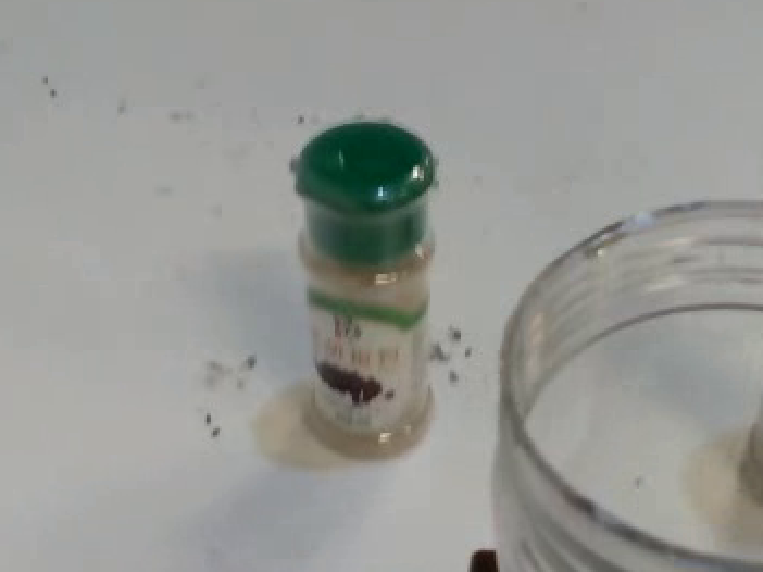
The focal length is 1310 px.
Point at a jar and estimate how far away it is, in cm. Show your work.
Position in the image: (366, 172)
Edges: (309, 289), (427, 289)
Apparent size = 427 − 309 = 118 px
Physical size ≈ 3.3 cm
Distance = focal length × physical size / apparent size = 1310 × 3.3 / 118 = 36.6 cm
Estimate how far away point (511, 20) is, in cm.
58.4
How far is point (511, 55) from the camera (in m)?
0.56
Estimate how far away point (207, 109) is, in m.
0.54
